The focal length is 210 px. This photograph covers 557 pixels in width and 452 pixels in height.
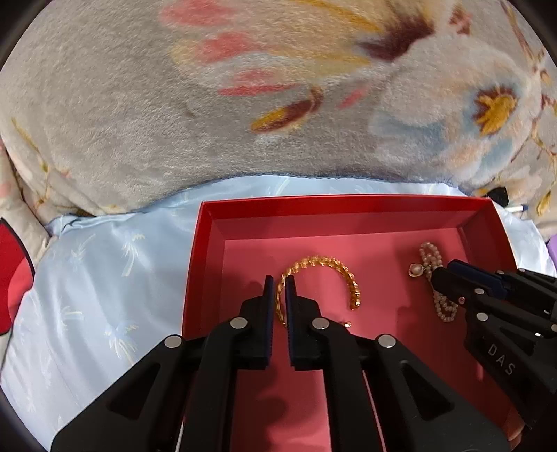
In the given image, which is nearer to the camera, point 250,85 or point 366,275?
point 250,85

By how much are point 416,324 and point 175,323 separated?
0.599ft

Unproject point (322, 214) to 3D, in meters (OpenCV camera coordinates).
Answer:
(0.029, -0.007, 0.141)

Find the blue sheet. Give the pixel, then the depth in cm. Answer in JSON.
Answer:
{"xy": [104, 279], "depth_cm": 15.3}

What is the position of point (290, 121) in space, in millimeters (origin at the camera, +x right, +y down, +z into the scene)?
(8, -77, 144)

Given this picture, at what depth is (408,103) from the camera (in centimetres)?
11.9

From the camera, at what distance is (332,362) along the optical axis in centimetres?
5.8

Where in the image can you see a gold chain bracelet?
[334, 265]

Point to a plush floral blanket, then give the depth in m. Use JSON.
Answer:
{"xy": [243, 103], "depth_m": 0.129}

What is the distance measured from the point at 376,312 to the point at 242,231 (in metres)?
0.11

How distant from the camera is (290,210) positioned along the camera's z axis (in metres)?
0.14

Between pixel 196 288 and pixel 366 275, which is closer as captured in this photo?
pixel 196 288

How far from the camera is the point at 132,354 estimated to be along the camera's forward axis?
119mm

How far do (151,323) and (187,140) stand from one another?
0.15 meters

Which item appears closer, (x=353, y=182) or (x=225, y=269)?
(x=225, y=269)

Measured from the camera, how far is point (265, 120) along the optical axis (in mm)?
143

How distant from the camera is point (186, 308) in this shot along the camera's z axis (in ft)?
0.31

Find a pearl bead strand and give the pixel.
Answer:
[430, 255]

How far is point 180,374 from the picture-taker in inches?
2.19

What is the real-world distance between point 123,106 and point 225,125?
87 mm

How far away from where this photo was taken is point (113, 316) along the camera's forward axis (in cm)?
13.3

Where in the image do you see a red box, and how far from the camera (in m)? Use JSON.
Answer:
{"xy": [264, 203], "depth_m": 0.130}
